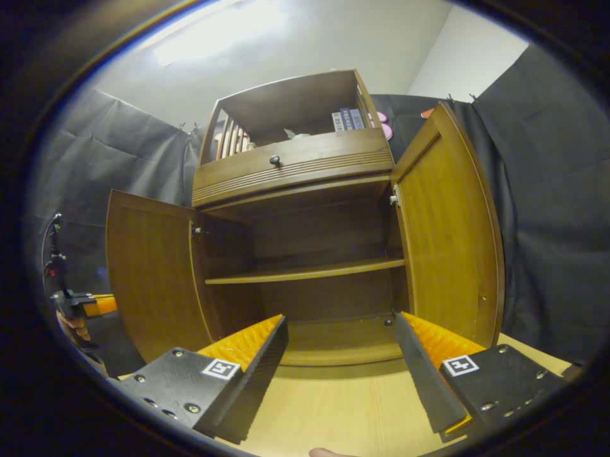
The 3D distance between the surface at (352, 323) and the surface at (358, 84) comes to 107 centimetres.
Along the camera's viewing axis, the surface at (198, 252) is 53 centimetres out.
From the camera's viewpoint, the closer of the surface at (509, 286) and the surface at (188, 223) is the surface at (188, 223).
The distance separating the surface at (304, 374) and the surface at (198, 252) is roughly 52 centimetres.
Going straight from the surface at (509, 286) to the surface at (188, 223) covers 142 centimetres.
